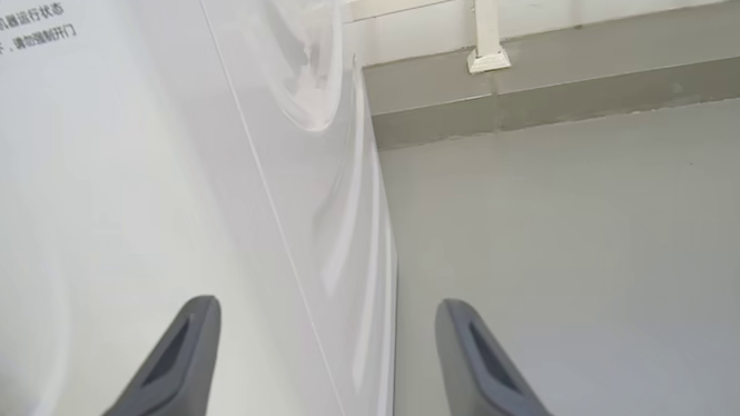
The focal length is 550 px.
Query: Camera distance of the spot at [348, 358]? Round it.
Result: About 15 in.
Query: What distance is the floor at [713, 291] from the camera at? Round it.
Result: Roughly 25 in from the viewpoint.
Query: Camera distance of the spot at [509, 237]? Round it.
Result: 30 in or so.
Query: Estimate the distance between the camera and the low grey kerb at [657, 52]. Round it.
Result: The depth is 38 in.
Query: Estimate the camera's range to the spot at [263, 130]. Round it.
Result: About 10 in from the camera.
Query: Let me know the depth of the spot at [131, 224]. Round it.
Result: I'd estimate 8 in.
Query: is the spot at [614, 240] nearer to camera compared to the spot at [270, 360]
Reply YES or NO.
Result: NO
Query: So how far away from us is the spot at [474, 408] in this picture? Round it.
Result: Roughly 3 in.
